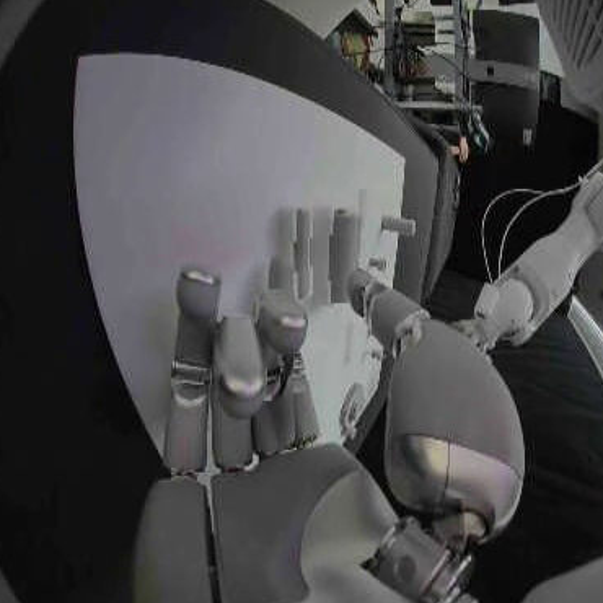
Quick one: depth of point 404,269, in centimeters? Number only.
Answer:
44.2
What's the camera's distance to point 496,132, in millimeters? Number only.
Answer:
707
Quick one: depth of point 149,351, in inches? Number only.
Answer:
4.0
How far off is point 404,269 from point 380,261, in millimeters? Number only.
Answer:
240
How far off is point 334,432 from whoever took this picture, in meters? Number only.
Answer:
0.307
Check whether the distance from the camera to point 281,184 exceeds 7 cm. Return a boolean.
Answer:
true
